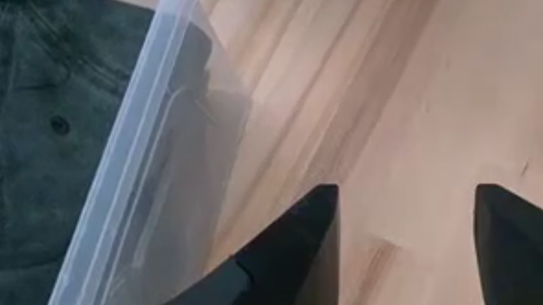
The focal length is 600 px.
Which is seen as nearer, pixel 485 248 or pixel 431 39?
pixel 485 248

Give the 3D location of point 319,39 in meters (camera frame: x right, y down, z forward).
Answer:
(0.032, -0.075, 0.392)

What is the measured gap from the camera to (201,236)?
0.360m

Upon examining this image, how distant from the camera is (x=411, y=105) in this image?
36.0cm

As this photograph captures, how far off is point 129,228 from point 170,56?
0.074 meters

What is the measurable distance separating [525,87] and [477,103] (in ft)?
0.102

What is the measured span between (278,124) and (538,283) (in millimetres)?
309

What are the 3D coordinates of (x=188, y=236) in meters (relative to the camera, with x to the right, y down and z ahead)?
(-0.044, 0.045, 0.340)

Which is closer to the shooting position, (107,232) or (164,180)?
(107,232)

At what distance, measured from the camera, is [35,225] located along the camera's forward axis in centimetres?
26.1

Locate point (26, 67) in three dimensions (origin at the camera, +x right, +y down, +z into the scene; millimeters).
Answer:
(-106, -38, 278)

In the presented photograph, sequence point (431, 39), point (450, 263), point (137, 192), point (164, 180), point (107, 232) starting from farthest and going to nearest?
1. point (431, 39)
2. point (450, 263)
3. point (164, 180)
4. point (137, 192)
5. point (107, 232)

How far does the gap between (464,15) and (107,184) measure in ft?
0.834

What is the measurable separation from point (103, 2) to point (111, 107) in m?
0.057

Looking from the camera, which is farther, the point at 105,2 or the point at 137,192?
the point at 105,2

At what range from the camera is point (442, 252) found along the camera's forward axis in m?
0.327

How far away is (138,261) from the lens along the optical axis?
0.276 metres

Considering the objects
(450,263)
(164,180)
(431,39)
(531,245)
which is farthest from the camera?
(431,39)

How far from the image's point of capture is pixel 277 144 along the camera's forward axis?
0.376m

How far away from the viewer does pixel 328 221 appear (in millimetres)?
90

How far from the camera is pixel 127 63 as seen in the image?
11.48 inches

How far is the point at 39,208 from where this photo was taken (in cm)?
26.2

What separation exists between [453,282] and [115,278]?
17.6cm
